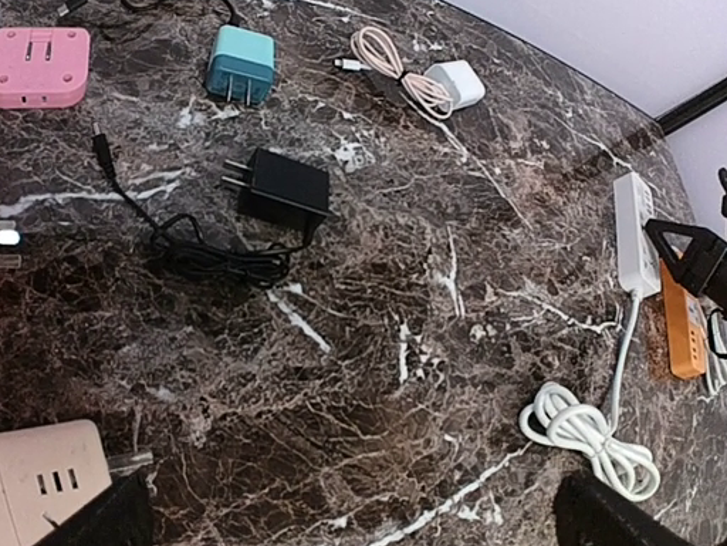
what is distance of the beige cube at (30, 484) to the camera 0.138 meters
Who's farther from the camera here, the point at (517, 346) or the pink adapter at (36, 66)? the point at (517, 346)
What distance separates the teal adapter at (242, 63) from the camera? 0.284 meters
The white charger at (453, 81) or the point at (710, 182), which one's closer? the white charger at (453, 81)
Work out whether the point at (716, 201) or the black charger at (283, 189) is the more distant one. the point at (716, 201)
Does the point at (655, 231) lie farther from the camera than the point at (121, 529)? yes
